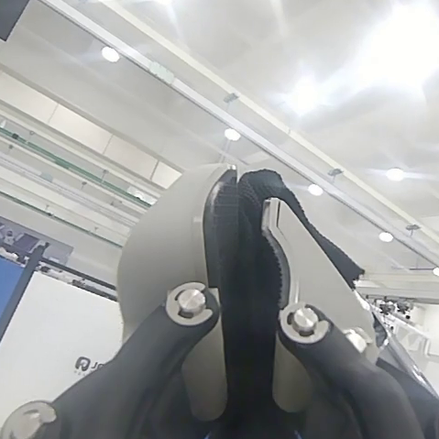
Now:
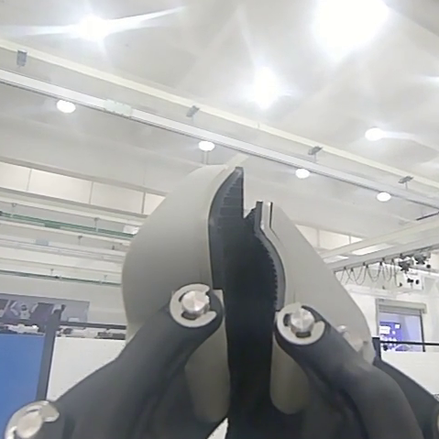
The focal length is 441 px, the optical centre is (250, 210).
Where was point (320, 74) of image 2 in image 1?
[363, 101]
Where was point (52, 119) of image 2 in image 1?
[94, 63]
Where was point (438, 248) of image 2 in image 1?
[422, 303]
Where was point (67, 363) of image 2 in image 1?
[38, 300]
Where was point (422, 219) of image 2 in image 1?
[416, 270]
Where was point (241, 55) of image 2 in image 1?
[293, 59]
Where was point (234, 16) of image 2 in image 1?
[298, 19]
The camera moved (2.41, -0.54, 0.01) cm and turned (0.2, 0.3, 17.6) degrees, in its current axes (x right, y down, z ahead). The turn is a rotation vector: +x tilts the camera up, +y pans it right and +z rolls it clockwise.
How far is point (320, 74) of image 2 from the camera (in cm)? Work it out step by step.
Match in image 1: (363, 101)
Lens distortion: small
Without the rotation = (363, 101) rotated by (-0.2, -0.3, -17.6) degrees = (323, 74)
Shift in x = 323 − 320 = 3 px, too small to triangulate
Depth ≈ 573.6 cm
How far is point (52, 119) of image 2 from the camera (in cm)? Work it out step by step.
Match in image 1: (94, 63)
Lens distortion: small
Without the rotation = (94, 63) rotated by (-0.2, -0.3, -17.6) degrees = (55, 119)
Shift in x = 55 − 52 = 3 px, too small to triangulate
Depth ≈ 614.7 cm
